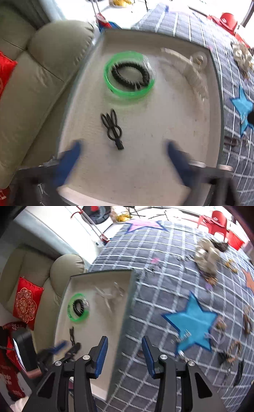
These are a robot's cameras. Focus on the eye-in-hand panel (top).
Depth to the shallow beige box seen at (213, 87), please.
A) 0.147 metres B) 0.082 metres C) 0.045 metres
A)
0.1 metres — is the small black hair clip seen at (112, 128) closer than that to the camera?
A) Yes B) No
B)
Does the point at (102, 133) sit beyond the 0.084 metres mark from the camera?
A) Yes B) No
A)
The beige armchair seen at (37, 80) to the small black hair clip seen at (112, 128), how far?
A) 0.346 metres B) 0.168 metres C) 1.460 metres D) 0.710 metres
A)
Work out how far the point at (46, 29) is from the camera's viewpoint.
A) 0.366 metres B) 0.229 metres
A)
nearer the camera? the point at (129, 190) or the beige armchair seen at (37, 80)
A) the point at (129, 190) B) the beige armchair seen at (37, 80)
A)
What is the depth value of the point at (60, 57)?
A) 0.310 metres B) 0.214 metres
A)
